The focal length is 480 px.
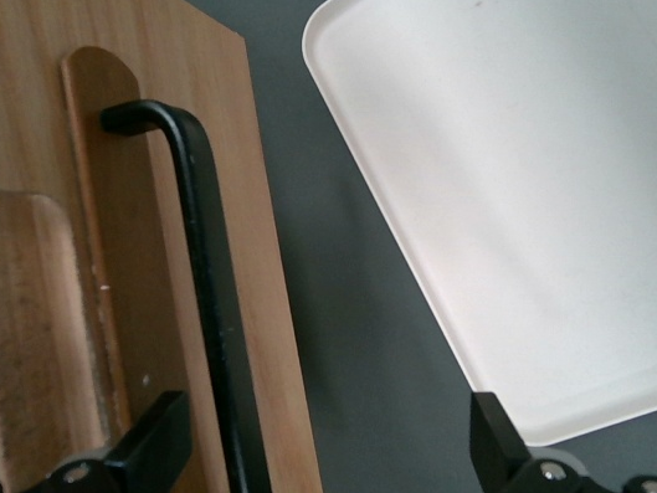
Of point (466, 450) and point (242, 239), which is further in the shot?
point (466, 450)

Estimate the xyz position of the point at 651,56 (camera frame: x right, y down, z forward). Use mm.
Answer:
(219, -129, 307)

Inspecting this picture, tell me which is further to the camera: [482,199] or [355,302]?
[355,302]

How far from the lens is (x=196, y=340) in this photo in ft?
0.579

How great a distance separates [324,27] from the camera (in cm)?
40.0

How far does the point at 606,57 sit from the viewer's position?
1.043 feet

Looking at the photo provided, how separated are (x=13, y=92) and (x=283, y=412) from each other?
0.171 m

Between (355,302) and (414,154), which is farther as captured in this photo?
(355,302)

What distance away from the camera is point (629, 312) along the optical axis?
0.325m

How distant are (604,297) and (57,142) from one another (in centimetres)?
34.1

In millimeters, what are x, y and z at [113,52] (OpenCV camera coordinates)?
(-73, -66, 164)

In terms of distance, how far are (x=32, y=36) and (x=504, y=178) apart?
304mm

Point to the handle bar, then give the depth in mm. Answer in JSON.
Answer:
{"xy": [206, 298], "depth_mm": 138}

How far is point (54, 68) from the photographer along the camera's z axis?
0.142 metres

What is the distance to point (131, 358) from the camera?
14.7 cm

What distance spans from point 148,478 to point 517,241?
0.995 feet

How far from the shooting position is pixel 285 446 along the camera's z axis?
0.230 m

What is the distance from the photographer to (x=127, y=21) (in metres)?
0.173
